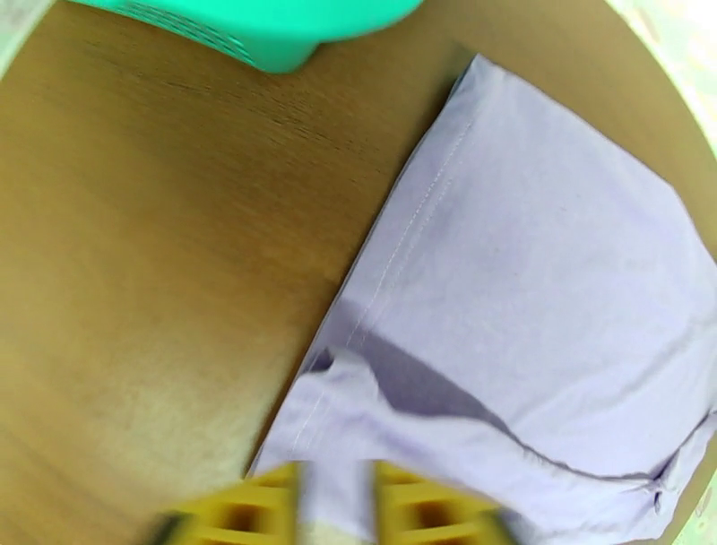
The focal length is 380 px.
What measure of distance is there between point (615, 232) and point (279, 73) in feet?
0.750

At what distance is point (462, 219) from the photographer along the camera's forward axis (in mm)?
180

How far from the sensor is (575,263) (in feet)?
0.644

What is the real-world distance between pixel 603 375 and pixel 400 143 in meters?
0.207

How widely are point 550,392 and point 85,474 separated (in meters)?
0.286

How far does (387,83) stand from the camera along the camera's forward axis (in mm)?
168

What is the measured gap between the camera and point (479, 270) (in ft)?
0.604

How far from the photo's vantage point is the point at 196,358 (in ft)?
0.536

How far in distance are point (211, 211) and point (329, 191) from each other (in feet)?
0.178

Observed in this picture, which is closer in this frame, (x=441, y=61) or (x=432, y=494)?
(x=432, y=494)

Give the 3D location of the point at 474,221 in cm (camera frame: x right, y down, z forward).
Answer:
(6.6, -3.1, 18.2)

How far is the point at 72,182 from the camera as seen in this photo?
145mm

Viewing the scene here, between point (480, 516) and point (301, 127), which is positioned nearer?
point (480, 516)

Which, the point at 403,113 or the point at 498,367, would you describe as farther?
the point at 498,367

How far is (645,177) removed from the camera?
0.678 feet

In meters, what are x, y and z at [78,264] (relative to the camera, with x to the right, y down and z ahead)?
(-0.130, -0.009, 0.149)

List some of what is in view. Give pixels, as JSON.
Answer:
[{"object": "teal plastic mesh basket", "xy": [269, 36]}]

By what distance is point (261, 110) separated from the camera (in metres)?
0.159
